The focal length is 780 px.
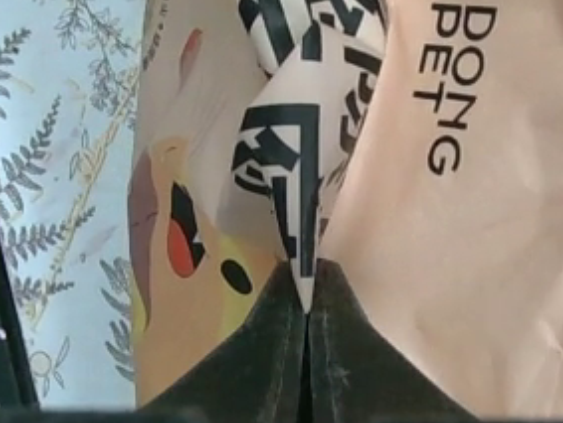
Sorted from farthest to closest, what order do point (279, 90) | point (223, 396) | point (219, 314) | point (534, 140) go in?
point (219, 314), point (534, 140), point (279, 90), point (223, 396)

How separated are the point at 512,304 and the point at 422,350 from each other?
0.065 ft

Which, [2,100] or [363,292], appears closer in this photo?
[363,292]

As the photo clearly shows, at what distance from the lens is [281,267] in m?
0.138

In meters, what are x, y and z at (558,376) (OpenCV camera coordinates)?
(0.056, 0.034, 0.158)

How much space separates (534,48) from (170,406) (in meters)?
0.095

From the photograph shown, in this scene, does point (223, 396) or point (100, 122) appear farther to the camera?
point (100, 122)

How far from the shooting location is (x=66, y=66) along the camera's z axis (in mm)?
291

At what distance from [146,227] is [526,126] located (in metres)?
0.100

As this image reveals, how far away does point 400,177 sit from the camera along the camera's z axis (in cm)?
14.7

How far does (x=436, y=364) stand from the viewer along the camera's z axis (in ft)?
0.508

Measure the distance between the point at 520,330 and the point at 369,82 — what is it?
0.206 ft

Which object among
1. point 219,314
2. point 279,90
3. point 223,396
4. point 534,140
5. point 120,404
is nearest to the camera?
point 223,396

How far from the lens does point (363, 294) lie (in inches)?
5.90

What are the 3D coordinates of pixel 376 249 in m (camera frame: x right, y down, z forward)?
(0.018, 0.007, 0.148)

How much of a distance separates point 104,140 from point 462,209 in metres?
0.173

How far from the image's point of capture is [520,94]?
0.468 feet

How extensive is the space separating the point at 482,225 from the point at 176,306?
79 millimetres

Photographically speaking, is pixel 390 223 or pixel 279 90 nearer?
pixel 279 90

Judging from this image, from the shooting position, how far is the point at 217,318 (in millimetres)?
176

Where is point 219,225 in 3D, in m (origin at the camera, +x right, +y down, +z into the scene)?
(-0.012, 0.003, 0.154)

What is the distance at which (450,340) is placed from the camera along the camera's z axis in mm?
154

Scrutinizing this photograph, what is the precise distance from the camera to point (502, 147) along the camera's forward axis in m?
0.146
